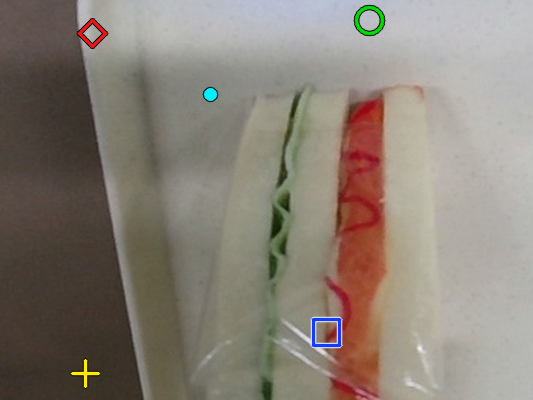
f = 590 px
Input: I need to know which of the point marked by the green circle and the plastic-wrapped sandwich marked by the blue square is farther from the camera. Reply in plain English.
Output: Of the point marked by the green circle and the plastic-wrapped sandwich marked by the blue square, the more remote from the camera is the point marked by the green circle.
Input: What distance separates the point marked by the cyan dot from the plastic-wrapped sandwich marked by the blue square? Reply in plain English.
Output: The distance of the point marked by the cyan dot from the plastic-wrapped sandwich marked by the blue square is about 76 mm.
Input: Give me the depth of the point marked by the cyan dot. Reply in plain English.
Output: The depth of the point marked by the cyan dot is 170 mm.
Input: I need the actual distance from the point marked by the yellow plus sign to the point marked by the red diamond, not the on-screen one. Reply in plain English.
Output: The estimated distance from the point marked by the red diamond to the point marked by the yellow plus sign is 115 mm.
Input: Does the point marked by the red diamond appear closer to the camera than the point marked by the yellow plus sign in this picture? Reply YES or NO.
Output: YES
